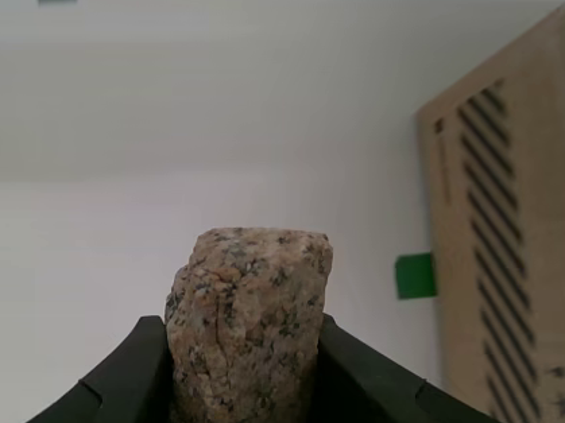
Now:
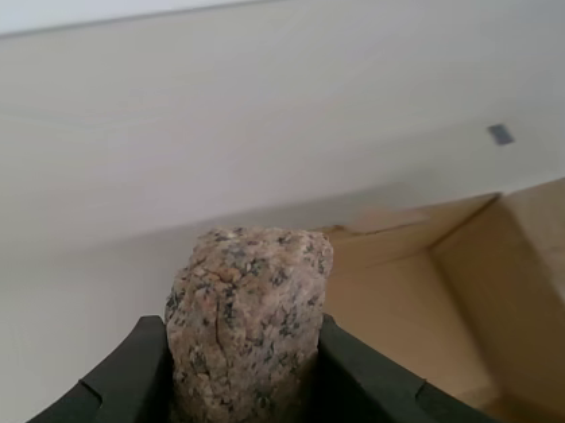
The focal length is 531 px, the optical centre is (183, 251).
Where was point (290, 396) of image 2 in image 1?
on the gripper
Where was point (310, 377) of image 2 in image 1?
on the gripper
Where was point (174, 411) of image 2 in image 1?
on the gripper
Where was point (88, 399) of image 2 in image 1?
on the gripper
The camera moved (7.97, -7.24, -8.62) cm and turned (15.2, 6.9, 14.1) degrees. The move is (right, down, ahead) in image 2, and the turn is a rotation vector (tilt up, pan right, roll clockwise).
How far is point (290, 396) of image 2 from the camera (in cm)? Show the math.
Match in image 1: it moves with the camera, so can't triangulate
Estimated depth ≈ 8.7 cm
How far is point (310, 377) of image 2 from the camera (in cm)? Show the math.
Match in image 1: it moves with the camera, so can't triangulate
Estimated depth ≈ 8.7 cm
